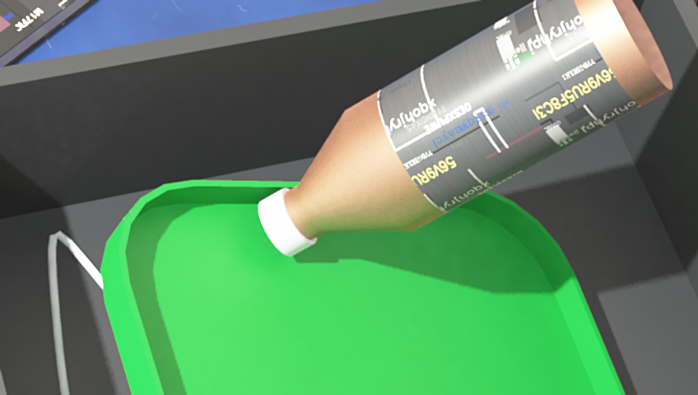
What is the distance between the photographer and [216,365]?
85.6cm

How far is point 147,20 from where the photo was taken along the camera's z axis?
108.9cm

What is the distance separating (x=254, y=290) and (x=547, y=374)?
0.169 m

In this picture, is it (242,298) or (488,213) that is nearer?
(242,298)

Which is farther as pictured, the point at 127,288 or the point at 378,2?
the point at 378,2

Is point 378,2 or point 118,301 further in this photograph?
point 378,2

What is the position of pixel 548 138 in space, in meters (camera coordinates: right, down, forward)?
(0.089, -0.026, 0.850)

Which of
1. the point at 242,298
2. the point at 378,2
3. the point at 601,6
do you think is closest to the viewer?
the point at 601,6

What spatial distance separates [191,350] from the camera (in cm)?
85.3

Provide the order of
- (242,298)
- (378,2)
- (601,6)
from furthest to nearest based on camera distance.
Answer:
(378,2)
(242,298)
(601,6)

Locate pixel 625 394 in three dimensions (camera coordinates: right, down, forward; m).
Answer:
(0.140, 0.100, 0.966)

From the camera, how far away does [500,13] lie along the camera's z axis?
0.987 metres

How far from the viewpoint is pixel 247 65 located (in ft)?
3.133

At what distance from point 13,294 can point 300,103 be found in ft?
0.583

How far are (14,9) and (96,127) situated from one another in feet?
0.452

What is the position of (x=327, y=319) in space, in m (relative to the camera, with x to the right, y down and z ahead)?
(-0.010, 0.058, 0.907)

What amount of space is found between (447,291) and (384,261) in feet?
0.123

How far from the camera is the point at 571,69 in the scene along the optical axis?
0.831 metres

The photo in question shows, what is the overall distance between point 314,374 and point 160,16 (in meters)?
0.293

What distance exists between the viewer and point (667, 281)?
3.388 ft

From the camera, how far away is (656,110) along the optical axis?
1.033 meters

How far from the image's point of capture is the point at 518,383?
95.3 centimetres

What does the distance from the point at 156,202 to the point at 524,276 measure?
219mm
